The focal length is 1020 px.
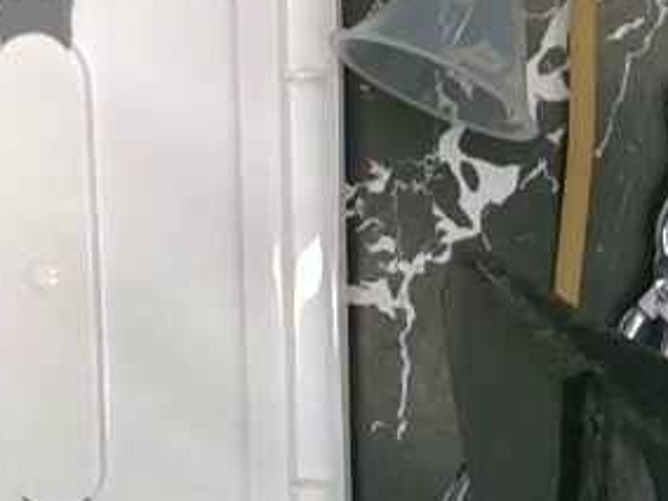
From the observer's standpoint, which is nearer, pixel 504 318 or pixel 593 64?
pixel 504 318

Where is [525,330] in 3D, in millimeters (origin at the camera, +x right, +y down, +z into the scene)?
(20, 8, 110)

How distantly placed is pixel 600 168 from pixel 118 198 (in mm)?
156

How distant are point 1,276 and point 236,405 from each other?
0.314 ft

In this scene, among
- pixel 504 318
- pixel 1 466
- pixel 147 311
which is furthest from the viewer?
pixel 1 466

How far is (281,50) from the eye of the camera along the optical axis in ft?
1.044

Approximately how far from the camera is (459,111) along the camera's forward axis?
31.7 centimetres

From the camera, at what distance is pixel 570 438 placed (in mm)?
96

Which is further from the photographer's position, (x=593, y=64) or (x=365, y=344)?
(x=365, y=344)

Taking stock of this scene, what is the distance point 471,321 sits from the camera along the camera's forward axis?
13.4cm

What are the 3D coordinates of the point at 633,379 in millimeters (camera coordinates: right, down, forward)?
(27, 11, 95)

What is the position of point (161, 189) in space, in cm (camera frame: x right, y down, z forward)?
(-5.8, -2.1, 33.9)

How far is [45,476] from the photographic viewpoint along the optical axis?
367 millimetres

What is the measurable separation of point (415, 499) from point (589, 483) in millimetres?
260

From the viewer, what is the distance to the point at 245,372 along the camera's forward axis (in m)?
0.342

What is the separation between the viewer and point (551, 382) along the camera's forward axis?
100 millimetres

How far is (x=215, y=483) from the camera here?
354 mm

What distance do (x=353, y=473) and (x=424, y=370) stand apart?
44 mm

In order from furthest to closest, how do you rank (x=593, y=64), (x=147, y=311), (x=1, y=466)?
(x=1, y=466) > (x=147, y=311) > (x=593, y=64)

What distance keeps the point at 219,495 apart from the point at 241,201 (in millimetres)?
102

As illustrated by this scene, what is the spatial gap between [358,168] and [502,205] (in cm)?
4.6

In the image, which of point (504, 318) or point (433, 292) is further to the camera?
point (433, 292)

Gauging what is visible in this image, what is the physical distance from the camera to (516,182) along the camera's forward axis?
319 millimetres
